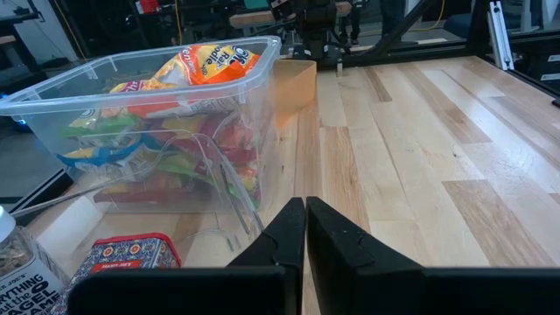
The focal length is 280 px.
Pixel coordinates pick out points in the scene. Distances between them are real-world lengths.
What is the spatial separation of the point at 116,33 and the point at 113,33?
0.174 ft

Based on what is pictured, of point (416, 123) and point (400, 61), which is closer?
point (416, 123)

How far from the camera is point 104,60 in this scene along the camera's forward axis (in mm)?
389

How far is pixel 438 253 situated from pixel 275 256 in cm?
23.5

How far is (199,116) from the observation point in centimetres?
24.7

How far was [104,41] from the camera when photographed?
160.68 inches

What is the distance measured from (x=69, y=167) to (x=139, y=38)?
451.0cm

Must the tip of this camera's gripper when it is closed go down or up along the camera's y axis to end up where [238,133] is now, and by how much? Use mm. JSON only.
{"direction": "up", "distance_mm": 44}

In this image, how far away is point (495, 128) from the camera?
392 millimetres

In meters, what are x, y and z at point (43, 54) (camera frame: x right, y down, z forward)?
(-3.111, -1.377, 3.654)

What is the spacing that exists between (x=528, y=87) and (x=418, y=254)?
442mm

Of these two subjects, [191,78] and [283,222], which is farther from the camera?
[191,78]

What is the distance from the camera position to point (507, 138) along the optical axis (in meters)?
0.369

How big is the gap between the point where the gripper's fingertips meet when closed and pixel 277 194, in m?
0.226

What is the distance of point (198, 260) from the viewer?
0.876ft

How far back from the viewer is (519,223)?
0.257 metres

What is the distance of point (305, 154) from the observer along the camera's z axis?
397 millimetres

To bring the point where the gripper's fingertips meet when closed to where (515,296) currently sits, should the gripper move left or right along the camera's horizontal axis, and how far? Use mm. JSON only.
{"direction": "right", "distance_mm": 20}

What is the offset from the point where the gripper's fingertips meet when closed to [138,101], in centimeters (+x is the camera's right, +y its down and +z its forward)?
(-12.6, -6.6, 11.8)

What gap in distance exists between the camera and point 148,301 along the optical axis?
36 mm

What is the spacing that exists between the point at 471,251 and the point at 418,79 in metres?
0.435

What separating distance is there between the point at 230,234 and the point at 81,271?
0.127 m

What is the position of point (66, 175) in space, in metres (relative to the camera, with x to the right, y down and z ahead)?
(-0.312, 0.022, 0.405)

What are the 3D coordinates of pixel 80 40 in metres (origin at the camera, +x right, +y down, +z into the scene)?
(-2.917, -1.728, 4.048)

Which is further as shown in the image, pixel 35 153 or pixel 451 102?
pixel 35 153

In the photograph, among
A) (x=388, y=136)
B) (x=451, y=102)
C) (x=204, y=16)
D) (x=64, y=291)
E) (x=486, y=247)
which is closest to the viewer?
(x=64, y=291)

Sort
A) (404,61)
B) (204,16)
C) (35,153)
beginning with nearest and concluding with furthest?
(404,61) < (35,153) < (204,16)
